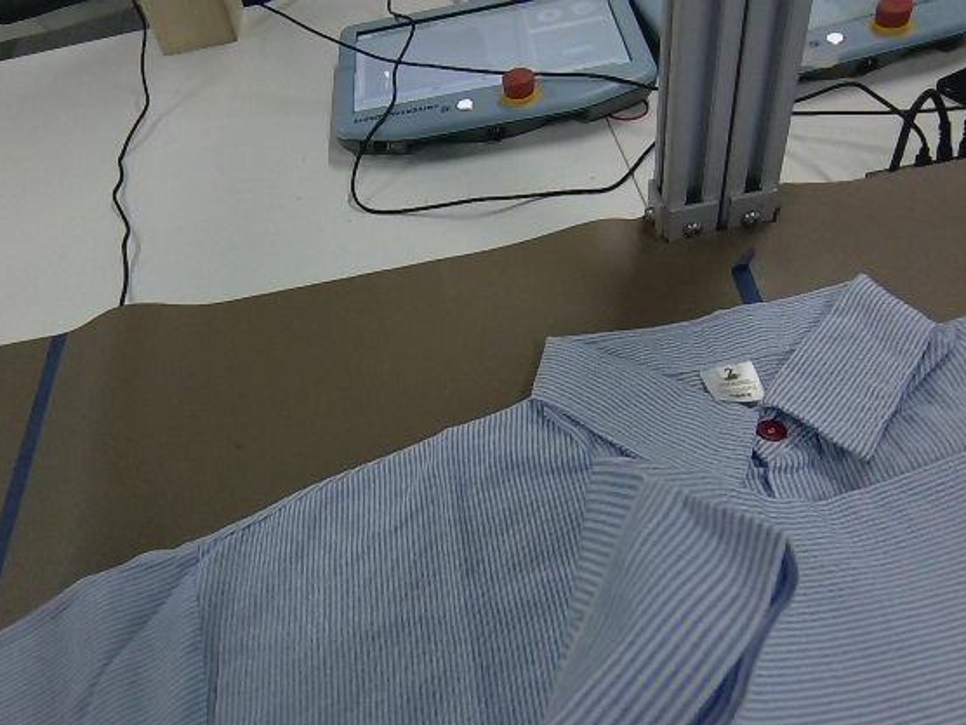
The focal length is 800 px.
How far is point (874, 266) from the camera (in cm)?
42.4
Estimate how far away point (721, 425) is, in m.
0.370
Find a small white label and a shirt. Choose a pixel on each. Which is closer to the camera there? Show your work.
Small white label: at (734, 383), depth ~ 38.7 cm
Shirt: at (645, 609), depth ~ 18.2 cm
Depths: 18.2 < 38.7
Answer: shirt
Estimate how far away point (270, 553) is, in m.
0.369
